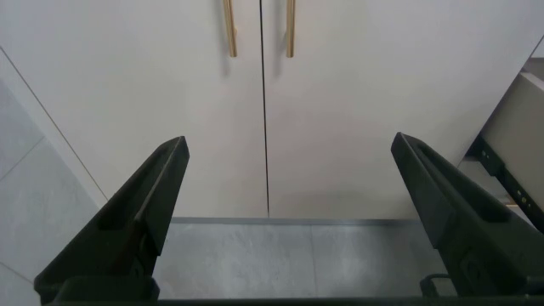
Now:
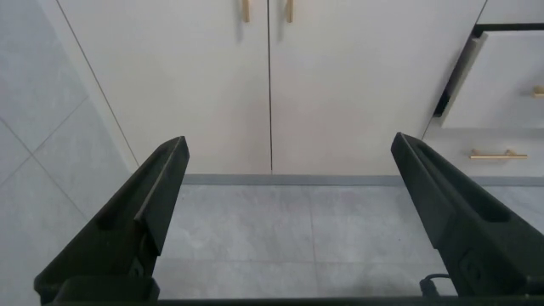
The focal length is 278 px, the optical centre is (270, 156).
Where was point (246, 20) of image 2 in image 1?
[234, 55]
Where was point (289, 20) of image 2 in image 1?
[289, 55]
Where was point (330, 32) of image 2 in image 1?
[342, 67]
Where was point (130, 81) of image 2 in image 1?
[92, 121]
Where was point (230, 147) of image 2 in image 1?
[219, 191]
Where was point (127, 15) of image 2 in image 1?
[77, 46]
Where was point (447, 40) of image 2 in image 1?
[491, 76]
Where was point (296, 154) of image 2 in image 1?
[297, 198]
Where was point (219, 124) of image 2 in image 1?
[205, 168]
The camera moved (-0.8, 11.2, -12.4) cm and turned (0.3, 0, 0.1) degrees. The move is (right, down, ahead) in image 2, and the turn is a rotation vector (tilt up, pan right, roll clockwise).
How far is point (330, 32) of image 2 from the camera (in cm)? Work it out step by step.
In image 1: (342, 67)
Lens distortion: small
Without the rotation = (342, 67) rotated by (-0.3, 0, -0.1) degrees = (342, 68)
Shift in y = 68 - 32 = 36 px
Pixels from centre = 68 - 156 = -88 px
Depth = (focal length × move down - pixels from centre × move ahead) / shift = (278 × 11.2 - (-88) × (-12.4)) / 36 = (3113.6 - 1091.2) / 36 = 2022.4 / 36 = 56.2 cm
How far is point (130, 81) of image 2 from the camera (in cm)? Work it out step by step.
In image 1: (92, 121)
Lens distortion: small
Without the rotation = (92, 121) rotated by (-0.3, 0, -0.1) degrees = (92, 123)
Shift in y = 123 - 81 = 42 px
Pixels from centre = 123 - 156 = -33 px
Depth = (focal length × move down - pixels from centre × move ahead) / shift = (278 × 11.2 - (-33) × (-12.4)) / 42 = (3113.6 - 409.2) / 42 = 2704.4 / 42 = 64.4 cm
